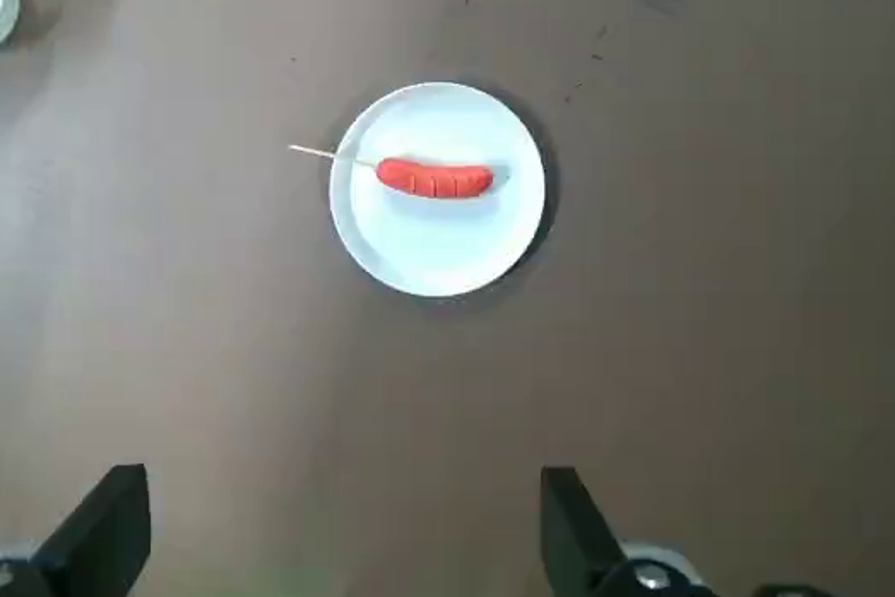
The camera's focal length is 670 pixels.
the white plate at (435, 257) axial distance ahead of gripper:
43.9cm
the red sausage from gripper fingertips:
41.6cm
the white plate sideways correction:
Right 5.1cm
